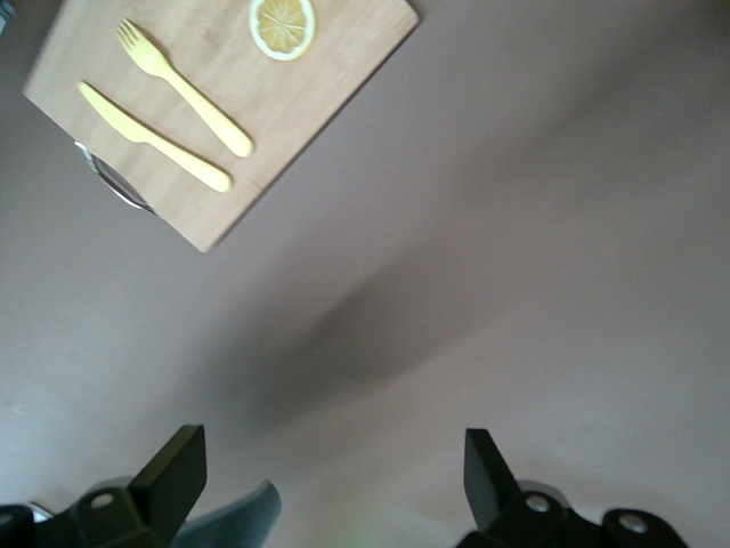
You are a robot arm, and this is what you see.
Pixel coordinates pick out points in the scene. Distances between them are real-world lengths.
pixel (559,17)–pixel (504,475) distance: 37.7 centimeters
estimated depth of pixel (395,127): 41.8 centimeters
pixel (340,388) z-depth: 58.2 centimeters
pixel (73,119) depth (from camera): 45.6 centimeters
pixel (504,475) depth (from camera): 11.8 centimeters
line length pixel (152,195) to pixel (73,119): 10.6 centimeters
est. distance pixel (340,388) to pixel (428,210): 27.0 centimeters
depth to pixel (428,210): 45.1 centimeters
